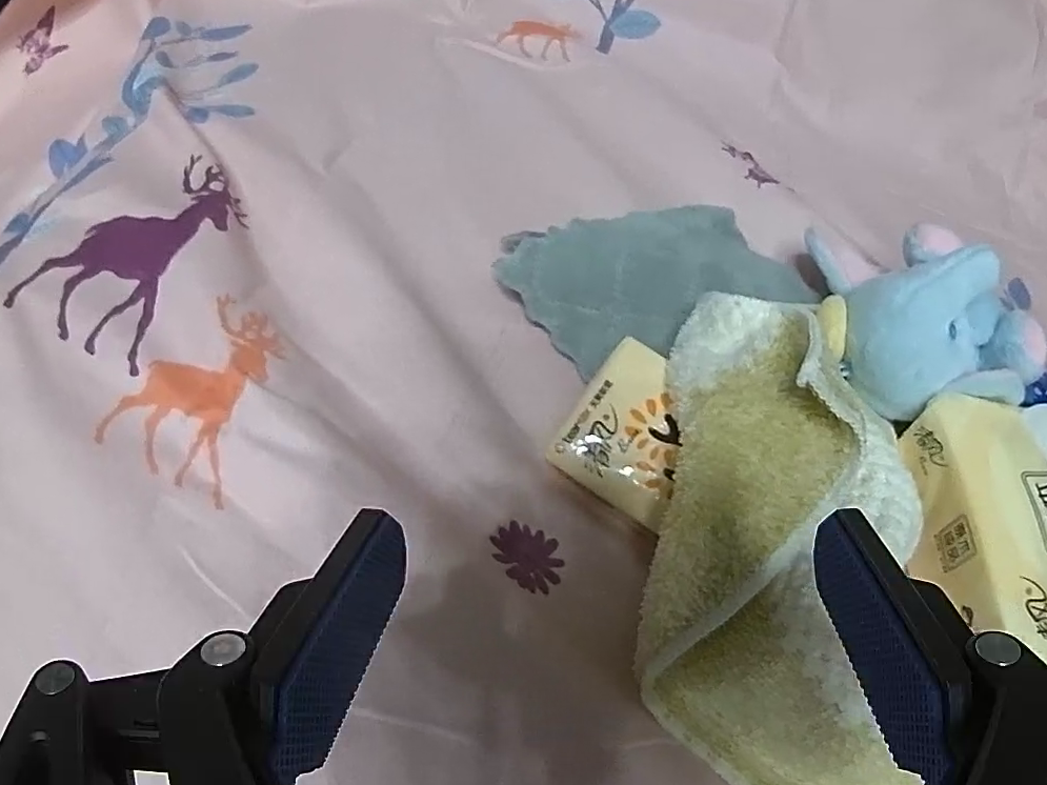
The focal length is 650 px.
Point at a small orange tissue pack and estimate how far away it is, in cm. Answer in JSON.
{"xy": [618, 435], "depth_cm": 20.5}
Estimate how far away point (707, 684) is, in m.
0.164
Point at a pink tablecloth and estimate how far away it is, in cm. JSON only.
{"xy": [366, 213], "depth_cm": 26.4}
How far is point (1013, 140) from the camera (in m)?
0.477
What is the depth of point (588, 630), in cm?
18.5
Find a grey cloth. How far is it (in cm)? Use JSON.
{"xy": [640, 277], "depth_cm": 26.7}
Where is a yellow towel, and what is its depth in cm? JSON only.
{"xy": [765, 571], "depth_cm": 16.7}
